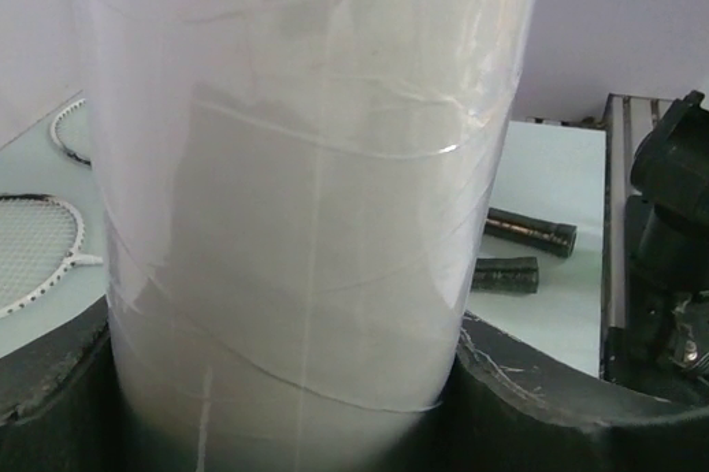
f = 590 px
**For the white tube, what's the left/right correction for the gripper? Reply in plain English.**
Compared with the fingertips, the white tube sits off to the side by 3 millimetres right.

**please estimate depth for the white tube
Reply in plain English.**
Seen from the camera, the white tube lies at a depth of 54 millimetres.

